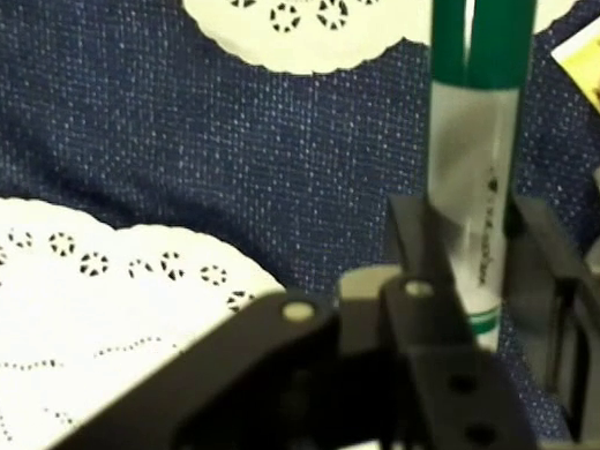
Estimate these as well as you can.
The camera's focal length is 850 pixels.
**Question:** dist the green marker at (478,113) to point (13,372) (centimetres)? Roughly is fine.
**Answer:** Approximately 30 centimetres.

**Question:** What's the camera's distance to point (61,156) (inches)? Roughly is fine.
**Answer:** Approximately 13 inches.

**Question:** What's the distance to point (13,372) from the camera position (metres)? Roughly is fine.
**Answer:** Approximately 0.39 metres.

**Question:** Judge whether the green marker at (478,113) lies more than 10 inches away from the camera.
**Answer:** No.

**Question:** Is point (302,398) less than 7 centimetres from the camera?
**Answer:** No.

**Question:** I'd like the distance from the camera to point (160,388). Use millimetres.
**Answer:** Approximately 106 millimetres.

